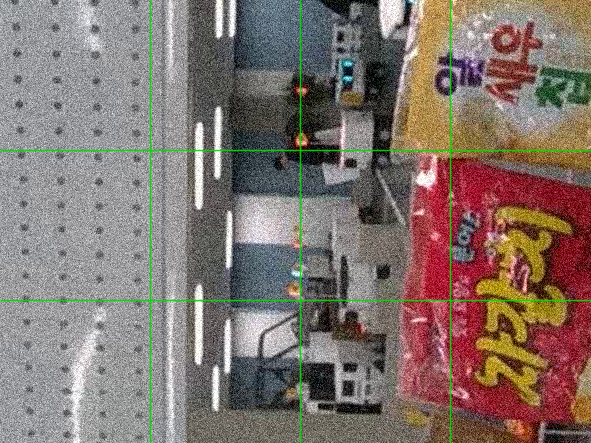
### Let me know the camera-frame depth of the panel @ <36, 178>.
49.0 centimetres or so.

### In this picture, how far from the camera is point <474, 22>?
Somewhere near 42.4 centimetres.

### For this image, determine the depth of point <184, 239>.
49.6 centimetres.

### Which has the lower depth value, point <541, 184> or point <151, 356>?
It's point <541, 184>.

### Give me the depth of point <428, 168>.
Maybe 47.1 centimetres.

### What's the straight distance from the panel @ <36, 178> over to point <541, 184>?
About 31.0 centimetres apart.

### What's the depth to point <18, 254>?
Somewhere near 50.0 centimetres.

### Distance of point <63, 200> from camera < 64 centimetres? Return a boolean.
True

